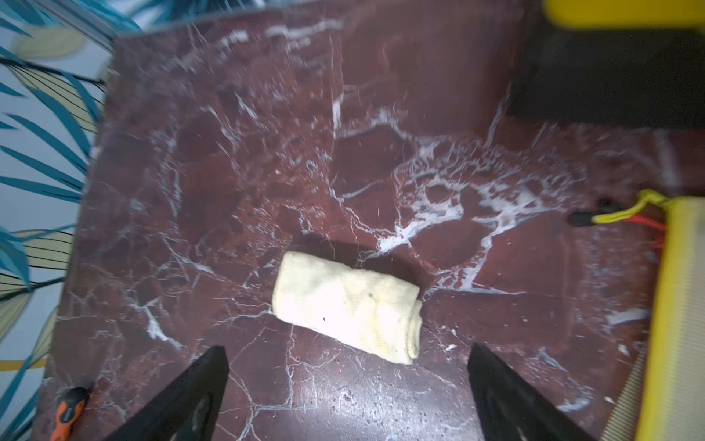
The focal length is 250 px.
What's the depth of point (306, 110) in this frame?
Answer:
33.3 centimeters.
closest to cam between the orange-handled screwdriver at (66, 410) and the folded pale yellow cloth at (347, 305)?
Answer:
The folded pale yellow cloth.
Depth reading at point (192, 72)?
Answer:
40.9 centimeters.
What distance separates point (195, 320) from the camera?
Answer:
33.8 centimeters.
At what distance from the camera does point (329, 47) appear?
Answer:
33.6 centimeters.
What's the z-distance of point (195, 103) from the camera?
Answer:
39.6 centimeters.
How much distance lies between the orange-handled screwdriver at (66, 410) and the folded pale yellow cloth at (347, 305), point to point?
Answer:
46.1 centimeters.
